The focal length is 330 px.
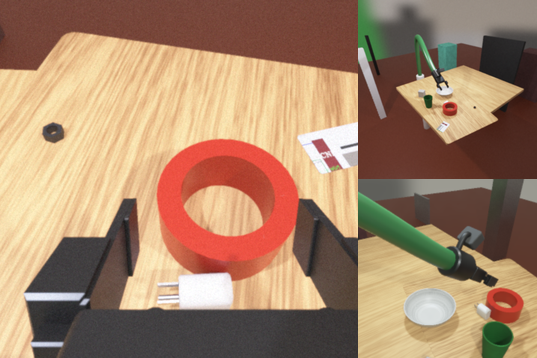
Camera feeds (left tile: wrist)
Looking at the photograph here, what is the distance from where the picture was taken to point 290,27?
77.78 inches

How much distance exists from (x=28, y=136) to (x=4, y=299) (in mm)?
172

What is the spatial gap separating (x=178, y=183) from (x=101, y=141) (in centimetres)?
12.9

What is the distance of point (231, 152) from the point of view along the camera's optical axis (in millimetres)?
284

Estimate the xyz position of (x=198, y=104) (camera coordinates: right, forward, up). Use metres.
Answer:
(0.024, 0.386, 0.088)

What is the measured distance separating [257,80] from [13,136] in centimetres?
29.4

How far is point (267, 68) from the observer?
0.424 m

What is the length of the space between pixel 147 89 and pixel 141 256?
0.214 metres

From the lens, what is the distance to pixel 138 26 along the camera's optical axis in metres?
1.968

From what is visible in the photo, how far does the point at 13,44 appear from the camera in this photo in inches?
73.04

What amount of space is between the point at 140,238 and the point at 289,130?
0.205 meters

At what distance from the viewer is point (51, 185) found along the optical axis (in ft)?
1.057

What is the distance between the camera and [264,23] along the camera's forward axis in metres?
1.996

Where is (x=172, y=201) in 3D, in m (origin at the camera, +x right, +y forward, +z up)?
(-0.005, 0.256, -0.018)

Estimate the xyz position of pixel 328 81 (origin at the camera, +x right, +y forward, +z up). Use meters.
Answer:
(0.191, 0.411, 0.125)

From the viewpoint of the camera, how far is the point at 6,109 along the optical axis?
0.383 m

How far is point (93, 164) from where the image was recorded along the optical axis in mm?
337
